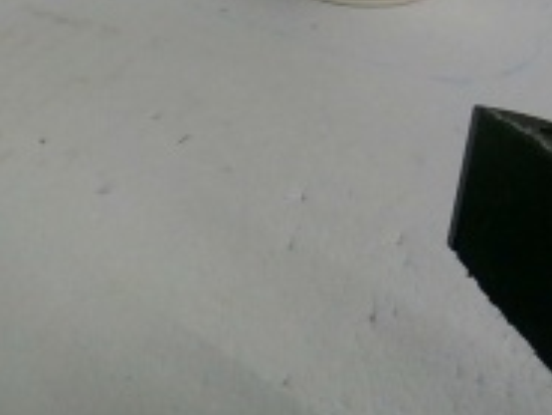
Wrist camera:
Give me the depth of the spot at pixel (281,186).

Approximately 18.6cm

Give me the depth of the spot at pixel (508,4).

Approximately 27.8cm

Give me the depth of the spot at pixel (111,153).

Approximately 19.1cm

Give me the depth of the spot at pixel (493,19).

Approximately 26.7cm

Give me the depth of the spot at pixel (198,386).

Approximately 13.7cm

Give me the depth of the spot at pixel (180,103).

Approximately 21.3cm

